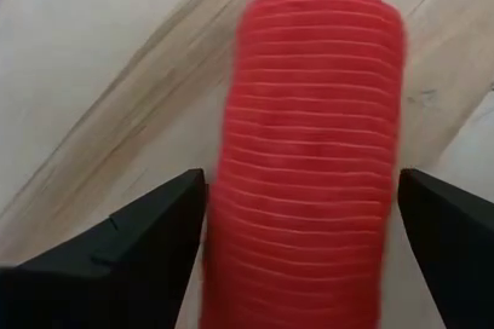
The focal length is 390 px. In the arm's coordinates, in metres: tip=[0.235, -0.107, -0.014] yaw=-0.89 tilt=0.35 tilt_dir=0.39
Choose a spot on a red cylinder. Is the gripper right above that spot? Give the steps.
Red cylinder: at (309, 146)
Where the gripper would land: (305, 183)
Gap right in the image ≈ -0.003 m
Gap up in the image ≈ 0.012 m
Image right, in the arm's axes = (cos(yaw), sin(yaw)) = (cos(-0.89), sin(-0.89)) = (0.629, -0.777)
Image up, in the arm's axes = (-sin(yaw), cos(yaw)) = (0.777, 0.629)
Move = gap right × image right + gap up × image up = -0.003 × (0.629, -0.777) + 0.012 × (0.777, 0.629) = (0.007, 0.010) m
New position = tip + move = (0.235, -0.107) + (0.007, 0.010) = (0.242, -0.097) m
Length of the move = √(0.007² + 0.010²) = 0.012 m
Lined up (within 0.02 m)? 0.012 < 0.02, so yes
